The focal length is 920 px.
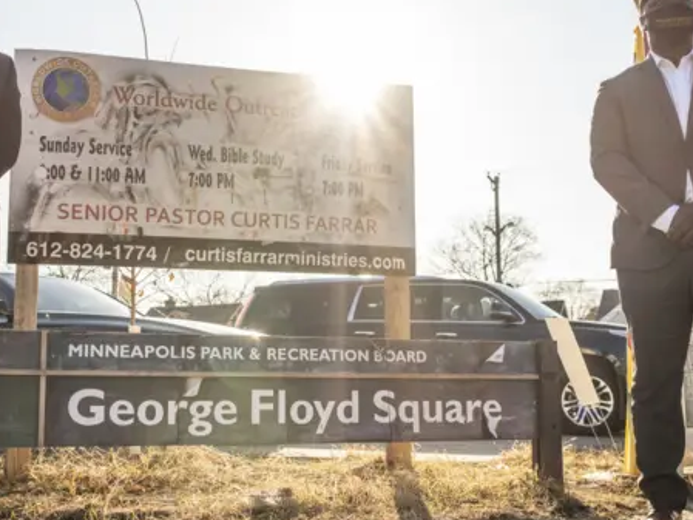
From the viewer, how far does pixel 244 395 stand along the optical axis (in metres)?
4.13

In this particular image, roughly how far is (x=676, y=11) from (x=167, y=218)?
2663mm

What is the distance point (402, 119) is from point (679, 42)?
73.7 inches

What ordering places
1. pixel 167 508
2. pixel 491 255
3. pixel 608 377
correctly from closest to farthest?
pixel 167 508 → pixel 608 377 → pixel 491 255

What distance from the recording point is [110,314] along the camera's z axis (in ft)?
24.0

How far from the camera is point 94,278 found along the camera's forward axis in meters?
20.6

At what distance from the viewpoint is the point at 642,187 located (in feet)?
11.7

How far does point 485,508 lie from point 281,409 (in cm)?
98

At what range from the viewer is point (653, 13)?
12.2 ft

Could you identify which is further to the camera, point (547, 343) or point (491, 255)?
point (491, 255)

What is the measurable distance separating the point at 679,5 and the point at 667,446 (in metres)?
1.72

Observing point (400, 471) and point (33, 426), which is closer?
point (33, 426)

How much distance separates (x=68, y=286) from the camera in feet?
25.4

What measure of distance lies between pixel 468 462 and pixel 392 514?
5.95 ft

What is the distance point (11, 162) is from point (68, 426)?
45.7 inches

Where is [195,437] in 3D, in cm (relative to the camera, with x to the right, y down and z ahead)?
(-67, 78, 404)

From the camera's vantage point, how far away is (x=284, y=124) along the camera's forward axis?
511 centimetres

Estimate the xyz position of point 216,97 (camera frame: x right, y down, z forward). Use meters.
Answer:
(-0.71, -0.89, 5.03)

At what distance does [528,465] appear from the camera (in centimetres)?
501

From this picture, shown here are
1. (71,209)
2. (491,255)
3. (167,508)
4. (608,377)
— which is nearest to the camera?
(167,508)

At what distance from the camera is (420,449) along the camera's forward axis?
695cm

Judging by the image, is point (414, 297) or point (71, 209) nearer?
point (71, 209)

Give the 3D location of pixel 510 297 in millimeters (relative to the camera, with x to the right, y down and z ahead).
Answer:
(1633, 370, 9347)
